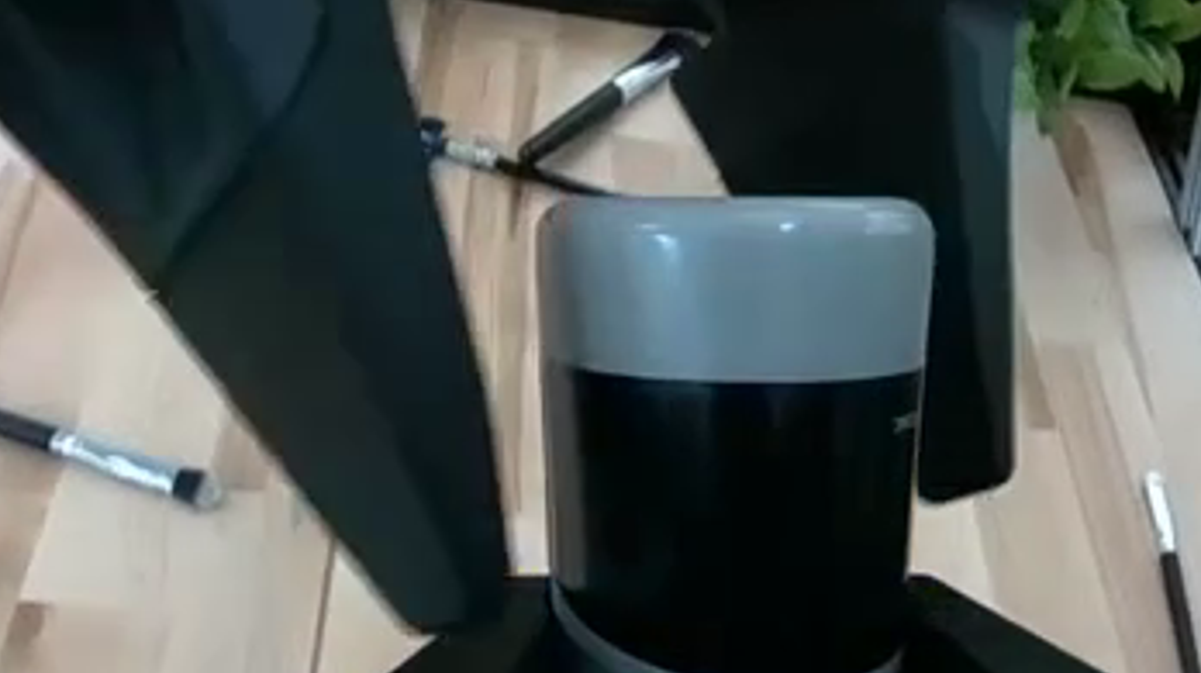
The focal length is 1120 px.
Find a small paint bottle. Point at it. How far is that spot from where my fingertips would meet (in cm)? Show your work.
Where the fingertips would meet: pixel (727, 620), depth ≈ 11.0 cm
Small paint bottle: pixel (743, 588), depth ≈ 8.4 cm
Forward = object depth - fingertip depth = 8.4 - 11.0 = -2.6 cm
Right of the fingertips ≈ -0.1 cm
Down from the fingertips ≈ -0.7 cm
Distance = √(forward² + right² + down²) = √((-2.6)² + (-0.1)² + (-0.7)²) = 2.7 cm
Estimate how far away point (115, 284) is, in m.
0.394
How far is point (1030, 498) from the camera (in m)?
0.416
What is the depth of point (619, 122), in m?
0.497
